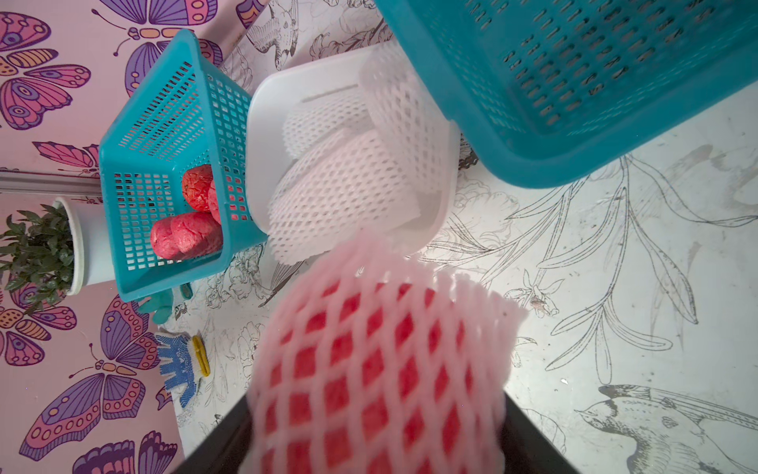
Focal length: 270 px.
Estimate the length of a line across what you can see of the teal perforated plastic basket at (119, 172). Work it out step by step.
Real size ~ 26.3 cm
Edge pixels: (165, 49), (192, 281)
Size in pixels = sqrt((192 - 165)**2 + (281 - 49)**2) = 234 px
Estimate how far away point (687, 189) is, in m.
0.179
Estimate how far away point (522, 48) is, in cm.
22.0
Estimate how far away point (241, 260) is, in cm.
44.2
